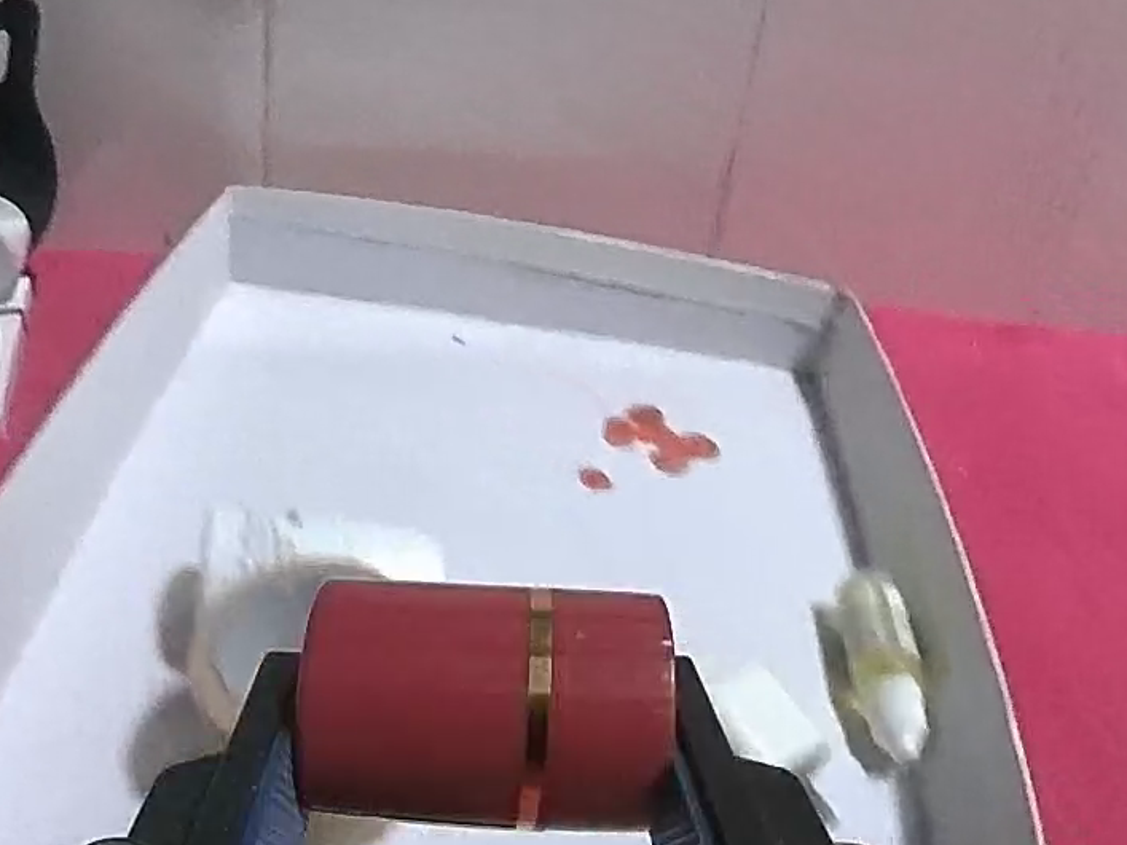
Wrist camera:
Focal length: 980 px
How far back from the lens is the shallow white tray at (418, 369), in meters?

Roughly 0.356 meters.

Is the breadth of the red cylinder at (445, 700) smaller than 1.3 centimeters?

No.

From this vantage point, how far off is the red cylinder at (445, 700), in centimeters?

Roughly 10.1 centimeters.

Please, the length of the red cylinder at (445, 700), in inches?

Roughly 1.6 inches.

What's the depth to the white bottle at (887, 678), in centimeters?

Roughly 24.3 centimeters.

